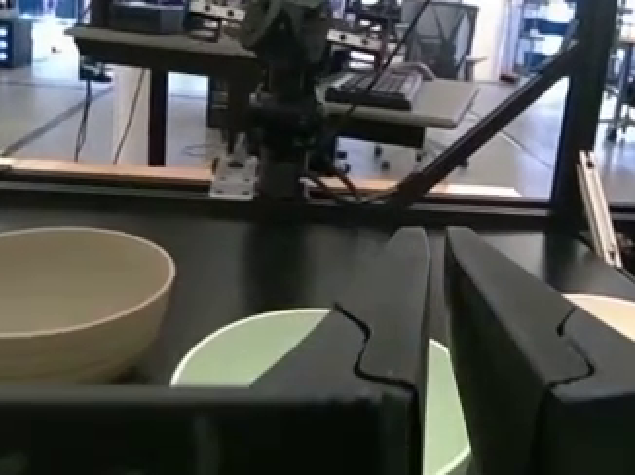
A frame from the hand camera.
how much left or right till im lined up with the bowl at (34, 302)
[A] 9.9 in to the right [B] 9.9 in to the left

B

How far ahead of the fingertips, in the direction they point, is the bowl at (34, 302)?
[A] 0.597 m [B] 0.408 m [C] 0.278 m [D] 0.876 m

C

